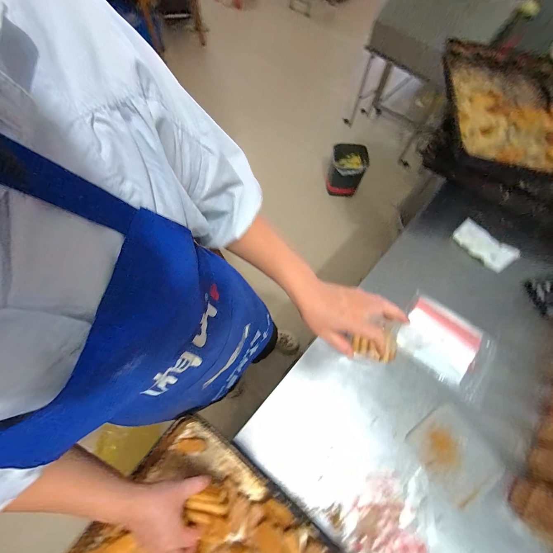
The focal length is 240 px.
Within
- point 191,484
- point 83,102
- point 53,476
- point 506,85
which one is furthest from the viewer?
point 506,85

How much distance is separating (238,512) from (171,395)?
10.46 inches

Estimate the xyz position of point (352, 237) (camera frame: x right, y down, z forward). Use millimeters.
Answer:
(618, -316, 1923)

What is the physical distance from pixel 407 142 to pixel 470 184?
1.37 meters

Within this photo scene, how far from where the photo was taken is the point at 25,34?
12.4 cm

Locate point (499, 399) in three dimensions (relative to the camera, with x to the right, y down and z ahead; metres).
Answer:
(0.575, 0.317, 0.610)

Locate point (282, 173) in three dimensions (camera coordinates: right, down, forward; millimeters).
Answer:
(48, -823, 1902)

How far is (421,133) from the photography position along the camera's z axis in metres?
1.73

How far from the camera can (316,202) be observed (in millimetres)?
1910

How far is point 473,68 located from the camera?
90.0cm

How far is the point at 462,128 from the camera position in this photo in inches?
27.09

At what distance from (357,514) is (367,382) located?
0.772 ft

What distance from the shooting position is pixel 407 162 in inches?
72.44

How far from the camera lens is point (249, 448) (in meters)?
0.49

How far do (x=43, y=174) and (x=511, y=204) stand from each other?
1.10 metres

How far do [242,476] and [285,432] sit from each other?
11.4 cm

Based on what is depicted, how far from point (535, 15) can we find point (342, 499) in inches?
82.43

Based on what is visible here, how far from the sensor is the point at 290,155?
178.7cm

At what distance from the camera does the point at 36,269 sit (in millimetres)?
143

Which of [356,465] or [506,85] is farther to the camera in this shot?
[506,85]

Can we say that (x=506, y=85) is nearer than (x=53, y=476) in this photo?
No

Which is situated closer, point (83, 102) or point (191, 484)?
point (83, 102)

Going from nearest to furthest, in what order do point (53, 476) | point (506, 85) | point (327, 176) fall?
point (53, 476)
point (506, 85)
point (327, 176)
